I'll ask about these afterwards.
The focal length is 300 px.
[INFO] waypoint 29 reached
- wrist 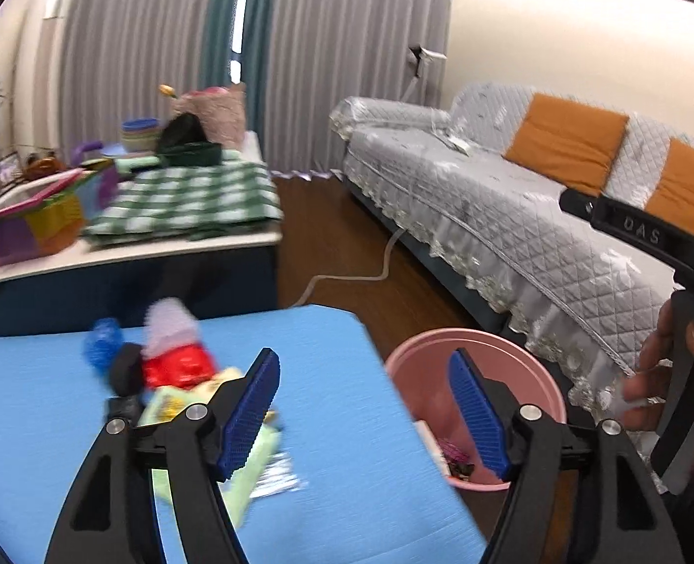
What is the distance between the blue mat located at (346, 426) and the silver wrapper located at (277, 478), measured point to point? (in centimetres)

My estimate is 8.1 centimetres.

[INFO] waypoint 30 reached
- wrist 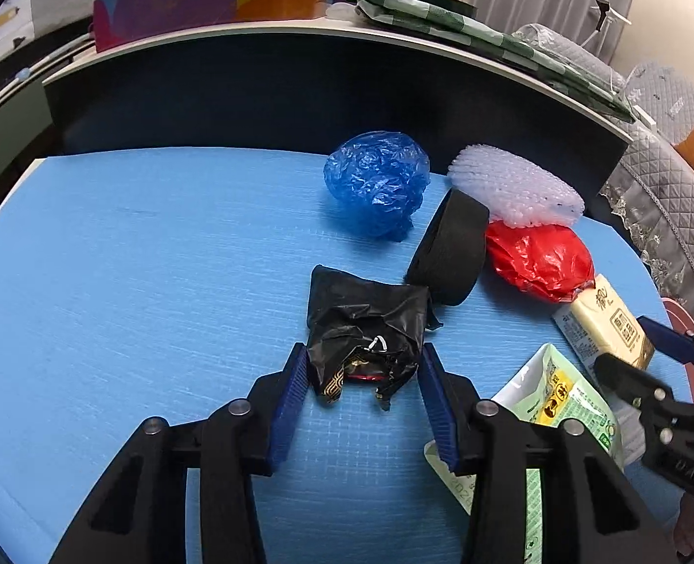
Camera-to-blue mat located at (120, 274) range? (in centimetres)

Roughly 14.0 centimetres.

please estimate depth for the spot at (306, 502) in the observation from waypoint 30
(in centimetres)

The spot at (306, 502) in the observation from waypoint 30 sits about 9.3 centimetres away.

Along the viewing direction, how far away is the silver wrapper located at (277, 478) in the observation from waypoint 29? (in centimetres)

The camera is 20.2 centimetres from the silver wrapper located at (277, 478) in the observation from waypoint 29.

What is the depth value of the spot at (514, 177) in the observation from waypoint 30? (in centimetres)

It's roughly 15.5 centimetres from the lens.

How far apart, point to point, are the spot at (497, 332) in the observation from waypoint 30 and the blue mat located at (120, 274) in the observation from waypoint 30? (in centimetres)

~21.5 centimetres

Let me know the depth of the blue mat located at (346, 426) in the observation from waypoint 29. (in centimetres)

Estimated at 25.4 centimetres.

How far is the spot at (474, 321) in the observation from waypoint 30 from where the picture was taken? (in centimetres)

It's 14.9 centimetres away.

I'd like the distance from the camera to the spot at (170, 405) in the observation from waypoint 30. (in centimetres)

Roughly 10.7 centimetres from the viewpoint.

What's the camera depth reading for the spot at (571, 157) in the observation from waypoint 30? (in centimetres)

Roughly 18.5 centimetres.

